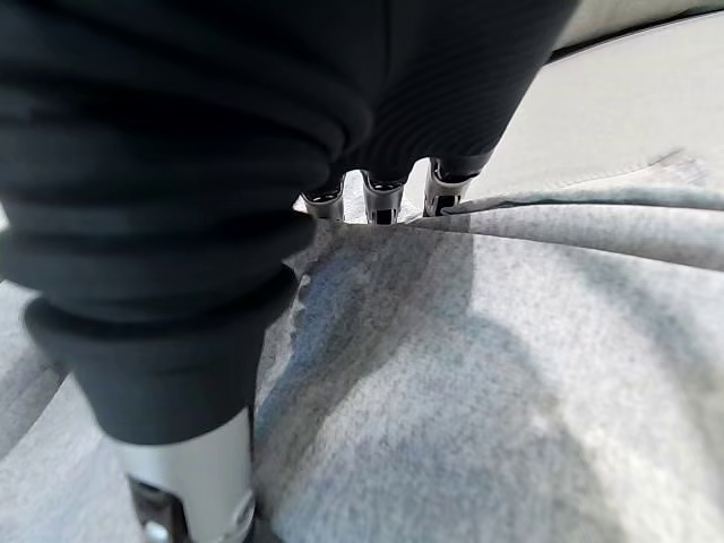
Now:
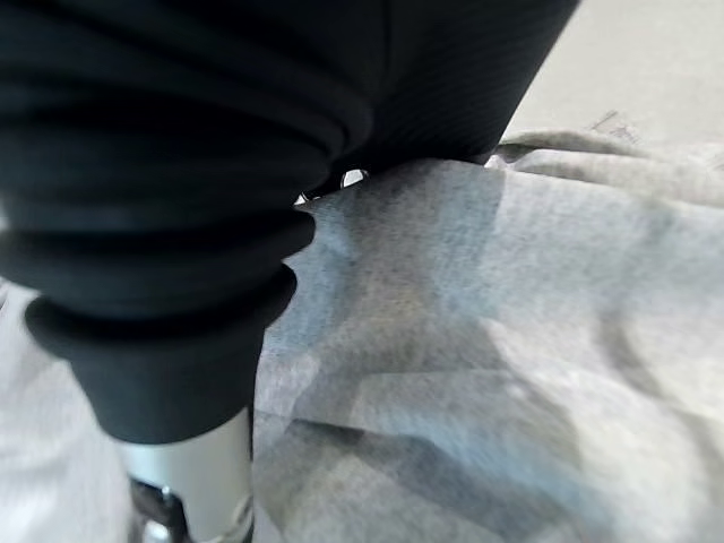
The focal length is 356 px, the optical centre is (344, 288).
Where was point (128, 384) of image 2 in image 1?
on the gripper
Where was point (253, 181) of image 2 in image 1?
on the gripper
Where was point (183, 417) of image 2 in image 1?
on the gripper
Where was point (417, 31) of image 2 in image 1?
on the gripper
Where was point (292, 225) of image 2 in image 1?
on the gripper
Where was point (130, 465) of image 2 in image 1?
on the gripper
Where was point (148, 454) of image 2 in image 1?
on the gripper
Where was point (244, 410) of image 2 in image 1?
on the gripper
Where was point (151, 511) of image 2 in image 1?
on the gripper
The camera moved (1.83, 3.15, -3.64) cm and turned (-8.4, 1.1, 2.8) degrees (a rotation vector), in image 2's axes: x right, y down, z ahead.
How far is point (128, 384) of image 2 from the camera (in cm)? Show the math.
Match in image 1: it moves with the camera, so can't triangulate
Estimated depth ~ 5.5 cm
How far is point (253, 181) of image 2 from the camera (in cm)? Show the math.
Match in image 1: it moves with the camera, so can't triangulate
Estimated depth ~ 5.4 cm
